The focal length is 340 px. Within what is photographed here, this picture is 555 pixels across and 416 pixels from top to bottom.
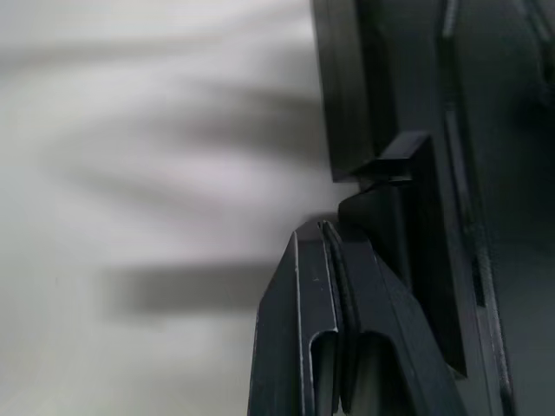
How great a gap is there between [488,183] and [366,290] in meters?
0.040

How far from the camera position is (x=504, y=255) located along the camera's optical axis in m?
0.077

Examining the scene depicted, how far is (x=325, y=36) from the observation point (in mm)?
105

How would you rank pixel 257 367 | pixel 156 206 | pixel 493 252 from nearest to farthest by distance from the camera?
pixel 257 367
pixel 493 252
pixel 156 206

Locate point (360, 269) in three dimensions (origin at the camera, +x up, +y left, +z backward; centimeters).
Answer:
(-1.3, -1.7, -6.9)

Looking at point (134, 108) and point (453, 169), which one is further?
point (134, 108)

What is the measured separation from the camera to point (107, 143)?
0.335ft

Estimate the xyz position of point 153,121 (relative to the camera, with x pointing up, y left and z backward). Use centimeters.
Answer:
(2.6, 3.7, -10.5)

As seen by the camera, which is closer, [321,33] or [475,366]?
[475,366]

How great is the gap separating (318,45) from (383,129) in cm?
5.7

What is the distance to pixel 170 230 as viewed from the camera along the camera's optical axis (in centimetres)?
10.1

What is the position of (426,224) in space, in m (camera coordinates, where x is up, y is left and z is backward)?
(-0.004, -0.033, -0.074)

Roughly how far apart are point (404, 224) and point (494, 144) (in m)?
0.029

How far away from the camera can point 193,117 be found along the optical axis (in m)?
0.107

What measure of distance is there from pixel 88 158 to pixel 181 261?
0.135ft

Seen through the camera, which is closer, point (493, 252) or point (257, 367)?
point (257, 367)

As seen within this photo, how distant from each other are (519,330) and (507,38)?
2.69 inches

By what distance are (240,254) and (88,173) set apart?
2.00 inches

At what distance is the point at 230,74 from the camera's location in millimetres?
109

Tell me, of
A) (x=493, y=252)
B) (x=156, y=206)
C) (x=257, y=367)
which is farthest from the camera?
(x=156, y=206)

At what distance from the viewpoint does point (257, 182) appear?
0.346ft

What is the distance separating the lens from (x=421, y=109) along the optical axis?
0.071m

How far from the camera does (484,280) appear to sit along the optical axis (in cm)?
7.5
